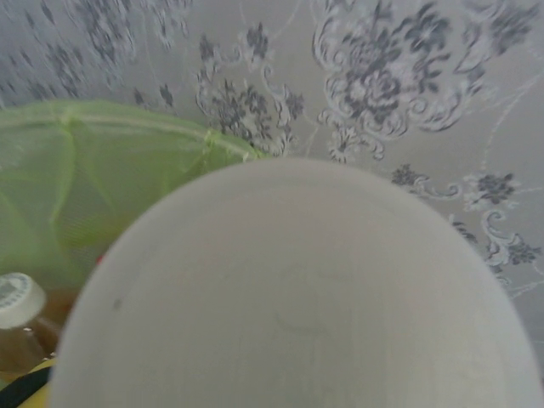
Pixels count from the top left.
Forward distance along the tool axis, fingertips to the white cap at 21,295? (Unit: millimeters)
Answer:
90 millimeters.
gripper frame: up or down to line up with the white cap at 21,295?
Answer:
Down.
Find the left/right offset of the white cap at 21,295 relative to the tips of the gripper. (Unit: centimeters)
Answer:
Left by 16 centimeters.
